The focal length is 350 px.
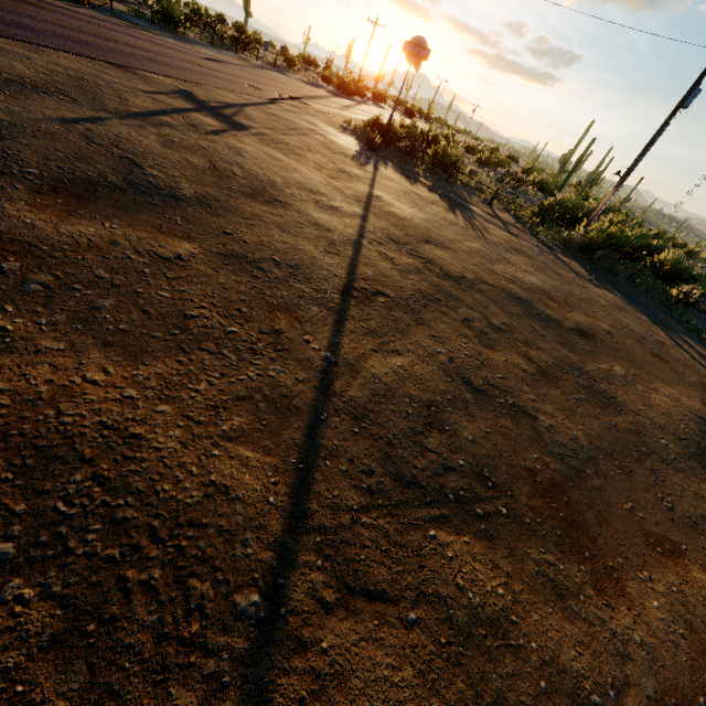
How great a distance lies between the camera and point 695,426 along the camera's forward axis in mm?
6570

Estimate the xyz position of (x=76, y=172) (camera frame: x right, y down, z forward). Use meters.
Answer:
(-3.84, -2.51, 4.91)

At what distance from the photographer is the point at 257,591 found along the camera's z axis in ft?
7.25

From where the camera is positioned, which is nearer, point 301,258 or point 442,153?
point 301,258

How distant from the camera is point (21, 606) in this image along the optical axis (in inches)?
70.7

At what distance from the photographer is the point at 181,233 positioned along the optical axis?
4.97 meters

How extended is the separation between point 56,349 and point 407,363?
3611 mm

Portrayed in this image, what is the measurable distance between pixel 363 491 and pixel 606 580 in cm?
247

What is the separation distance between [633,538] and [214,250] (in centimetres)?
619

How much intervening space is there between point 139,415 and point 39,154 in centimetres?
469

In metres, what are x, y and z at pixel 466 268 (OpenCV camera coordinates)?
(2.66, -1.99, 8.30)

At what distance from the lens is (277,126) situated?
490 inches

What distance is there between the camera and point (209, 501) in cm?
249

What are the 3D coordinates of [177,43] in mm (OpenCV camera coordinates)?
(-9455, -16627, 18969)

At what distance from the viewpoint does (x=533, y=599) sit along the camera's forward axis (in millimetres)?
2877

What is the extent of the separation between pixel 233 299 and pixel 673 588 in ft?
18.3

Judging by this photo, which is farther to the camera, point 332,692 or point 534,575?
point 534,575

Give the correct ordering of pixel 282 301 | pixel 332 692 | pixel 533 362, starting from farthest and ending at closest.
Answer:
pixel 533 362, pixel 282 301, pixel 332 692

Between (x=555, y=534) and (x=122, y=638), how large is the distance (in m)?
3.61

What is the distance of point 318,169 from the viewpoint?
10.1m

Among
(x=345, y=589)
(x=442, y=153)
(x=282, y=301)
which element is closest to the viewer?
(x=345, y=589)

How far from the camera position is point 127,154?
19.1 feet

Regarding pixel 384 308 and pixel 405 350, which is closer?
pixel 405 350
